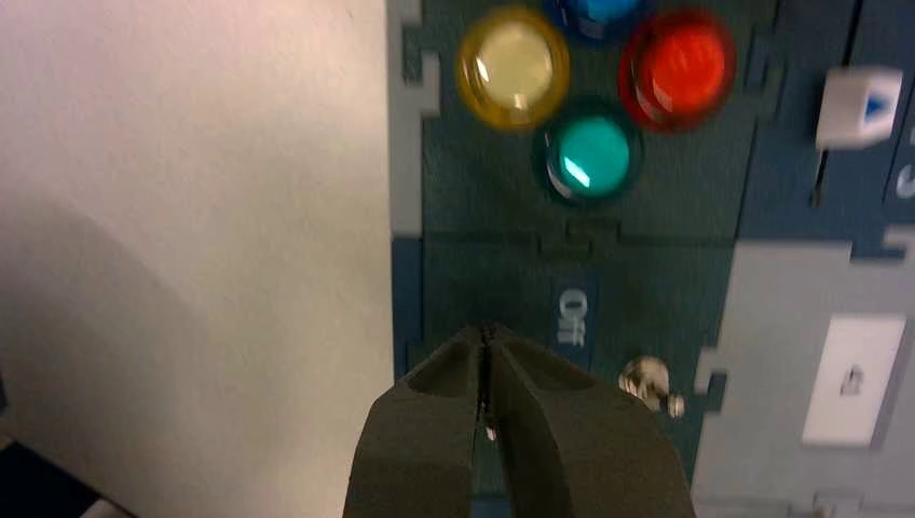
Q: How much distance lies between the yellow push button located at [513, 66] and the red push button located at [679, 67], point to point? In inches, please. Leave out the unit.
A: 1.8
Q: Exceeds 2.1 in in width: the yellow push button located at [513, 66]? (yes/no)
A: no
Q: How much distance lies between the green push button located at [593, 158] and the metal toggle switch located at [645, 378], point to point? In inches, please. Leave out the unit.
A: 3.1
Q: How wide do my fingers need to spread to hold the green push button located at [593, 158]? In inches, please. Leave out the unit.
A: 0.8
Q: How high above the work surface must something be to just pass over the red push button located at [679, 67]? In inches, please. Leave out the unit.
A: 3.6
